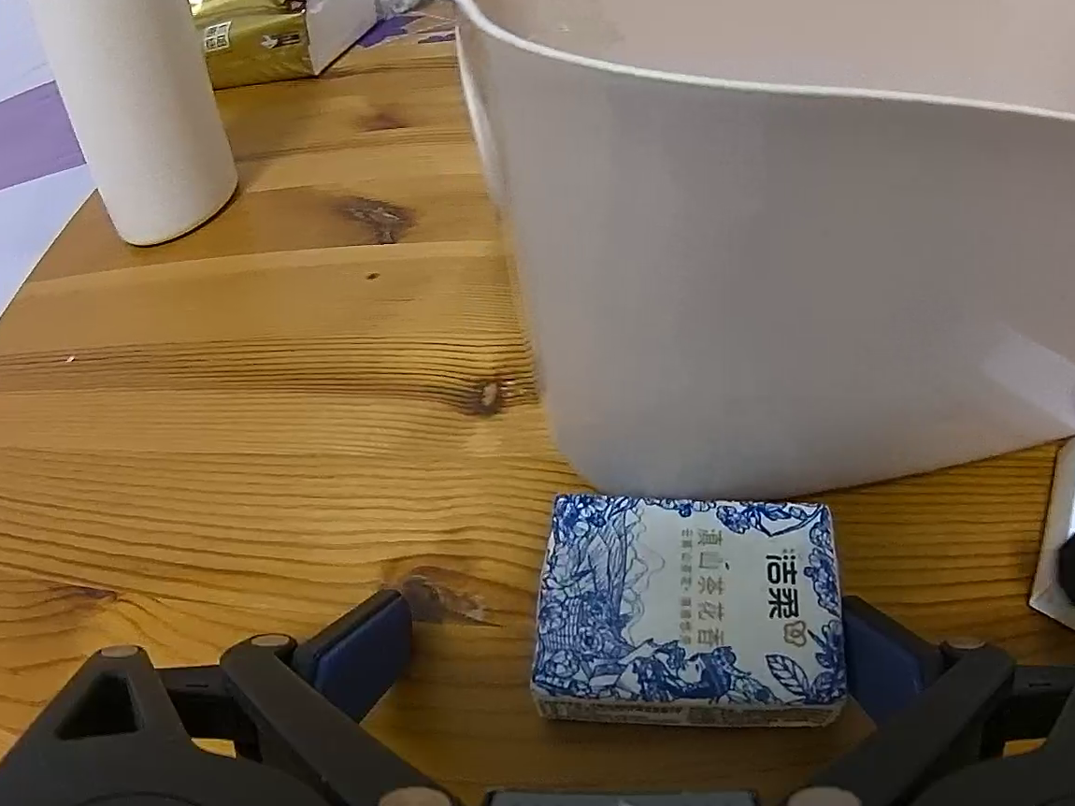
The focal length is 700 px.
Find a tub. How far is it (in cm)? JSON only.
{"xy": [901, 247], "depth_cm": 9.8}
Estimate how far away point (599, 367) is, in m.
0.126
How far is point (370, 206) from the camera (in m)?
0.260
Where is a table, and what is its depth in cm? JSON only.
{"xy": [200, 424], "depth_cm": 19.0}
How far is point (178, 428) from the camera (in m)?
0.189
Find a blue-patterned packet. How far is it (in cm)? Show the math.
Position in the image: (688, 611)
Edge pixels: (537, 605), (841, 619)
Size in pixels = √((841 − 537)² + (619 − 605)²) = 304 px
True size ≈ 6.0 cm
Depth = focal length × true size / size in pixels = 700 × 6.0 / 304 = 13.8 cm
